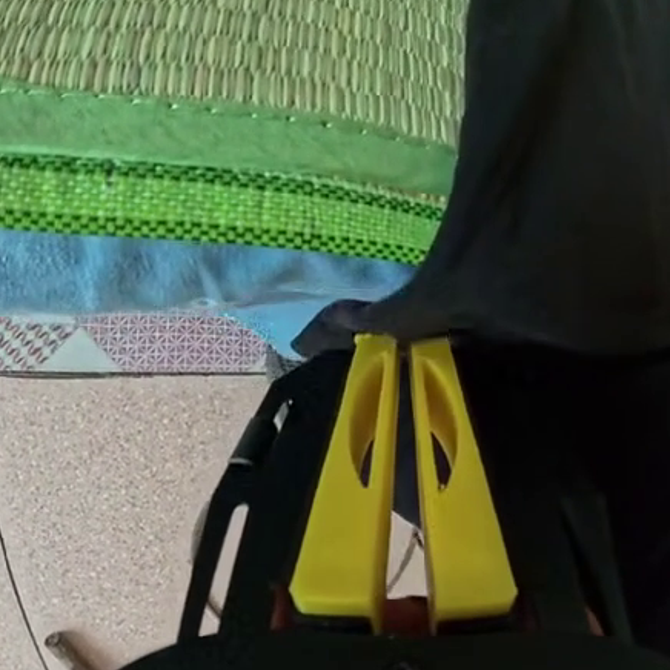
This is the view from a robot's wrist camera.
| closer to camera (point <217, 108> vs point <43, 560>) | Point <217, 108>. |
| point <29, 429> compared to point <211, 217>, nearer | Point <211, 217>. |
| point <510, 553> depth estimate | 6.1 centimeters. |
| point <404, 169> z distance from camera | 10.0 centimeters. |
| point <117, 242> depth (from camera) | 9.2 centimeters. |
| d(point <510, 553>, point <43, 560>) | 79.4 centimeters. |
